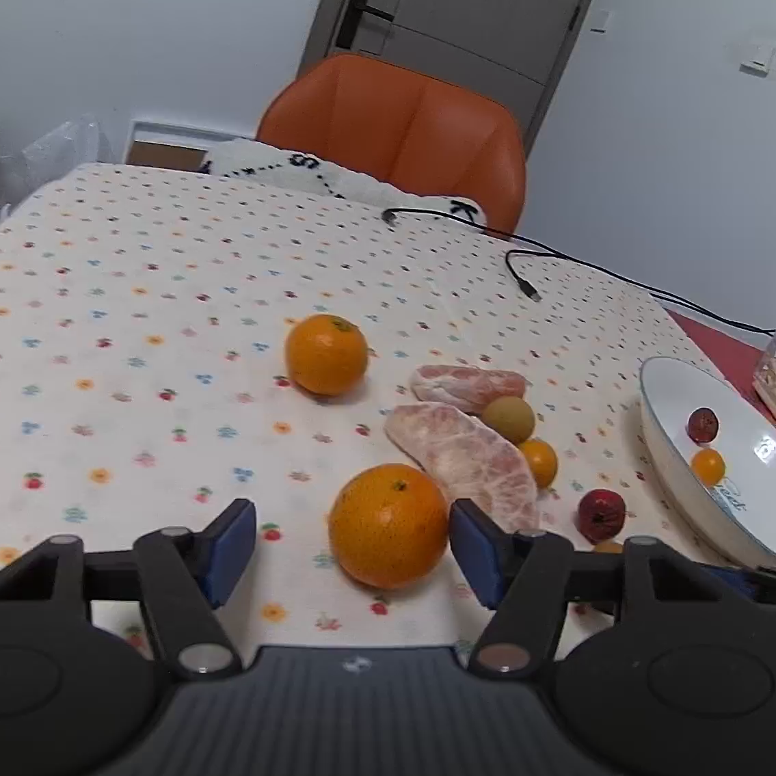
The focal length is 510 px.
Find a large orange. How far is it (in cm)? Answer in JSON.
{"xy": [389, 525], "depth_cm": 15.1}
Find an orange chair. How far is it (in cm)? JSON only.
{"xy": [403, 124], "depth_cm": 83.3}
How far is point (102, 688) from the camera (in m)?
0.05
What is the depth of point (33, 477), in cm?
15.4
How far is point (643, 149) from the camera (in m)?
1.14
